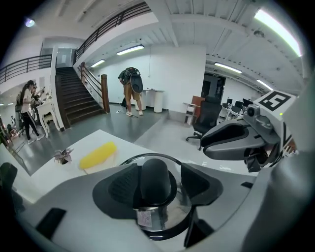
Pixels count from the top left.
The range from the camera to point (174, 117) is 2.68 m.
By my estimate, point (164, 74) is 2.36 m from the camera.
Point (193, 90) sits 2.27 m from the camera.
From the camera's viewpoint, the farther of point (196, 107) and point (212, 65) is point (212, 65).
